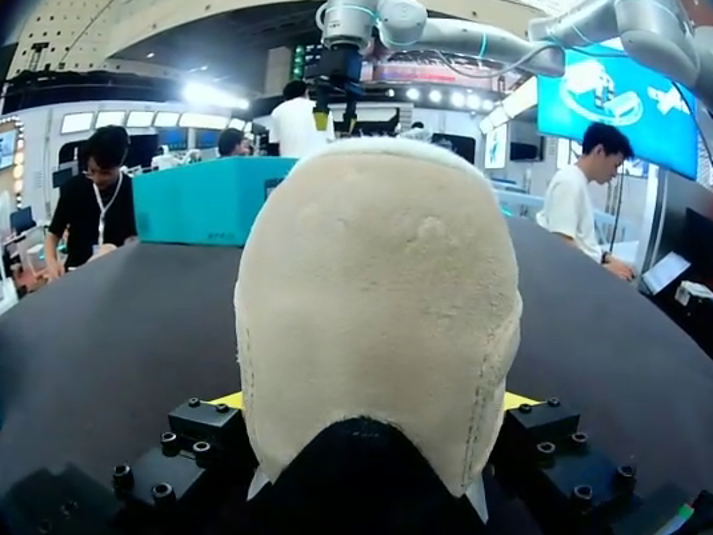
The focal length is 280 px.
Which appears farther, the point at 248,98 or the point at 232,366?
the point at 248,98

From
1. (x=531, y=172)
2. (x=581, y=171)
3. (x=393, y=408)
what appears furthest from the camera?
(x=531, y=172)

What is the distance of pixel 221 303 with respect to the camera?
0.804 ft

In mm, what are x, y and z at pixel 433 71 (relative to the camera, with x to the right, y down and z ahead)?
(1488, -4031, 4591)

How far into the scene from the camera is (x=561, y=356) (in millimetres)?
167

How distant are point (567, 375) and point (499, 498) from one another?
0.381 feet

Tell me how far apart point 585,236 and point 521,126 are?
491.4 cm

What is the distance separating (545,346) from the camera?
18.2cm

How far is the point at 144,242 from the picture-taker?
45.8 cm

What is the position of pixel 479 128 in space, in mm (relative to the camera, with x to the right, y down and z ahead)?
(2629, -3088, 5243)

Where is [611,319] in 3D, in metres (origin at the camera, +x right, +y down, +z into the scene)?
(0.277, 0.054, 0.210)

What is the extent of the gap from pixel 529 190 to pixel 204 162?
543.3 cm

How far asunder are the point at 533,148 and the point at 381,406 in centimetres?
570.4

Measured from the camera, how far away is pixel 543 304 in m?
0.250

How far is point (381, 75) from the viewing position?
4806 millimetres

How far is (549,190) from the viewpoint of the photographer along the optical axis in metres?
0.913

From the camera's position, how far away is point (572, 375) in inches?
5.74

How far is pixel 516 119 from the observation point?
173.64 inches

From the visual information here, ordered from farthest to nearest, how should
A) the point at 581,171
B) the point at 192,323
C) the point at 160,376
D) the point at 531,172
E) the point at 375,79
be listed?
the point at 375,79
the point at 531,172
the point at 581,171
the point at 192,323
the point at 160,376

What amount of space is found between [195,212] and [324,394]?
464mm

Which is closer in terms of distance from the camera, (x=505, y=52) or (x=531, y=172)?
(x=505, y=52)

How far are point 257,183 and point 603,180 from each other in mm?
1246

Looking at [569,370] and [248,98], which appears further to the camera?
[248,98]
